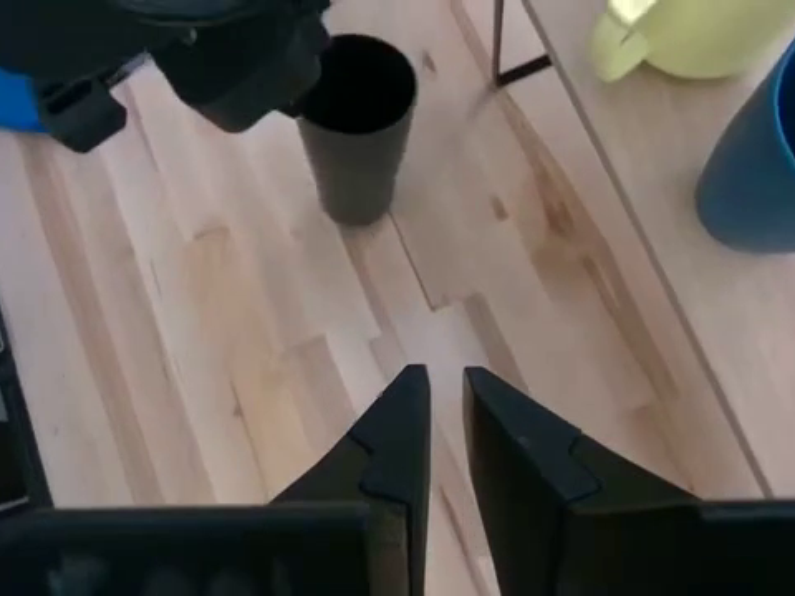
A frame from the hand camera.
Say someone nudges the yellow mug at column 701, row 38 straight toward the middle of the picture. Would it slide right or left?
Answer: left
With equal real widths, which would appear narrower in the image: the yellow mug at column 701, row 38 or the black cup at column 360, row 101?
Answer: the black cup
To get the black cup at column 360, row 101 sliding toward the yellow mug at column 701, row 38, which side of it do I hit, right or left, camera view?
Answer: left
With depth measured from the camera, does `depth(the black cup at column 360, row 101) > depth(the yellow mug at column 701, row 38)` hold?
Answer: yes
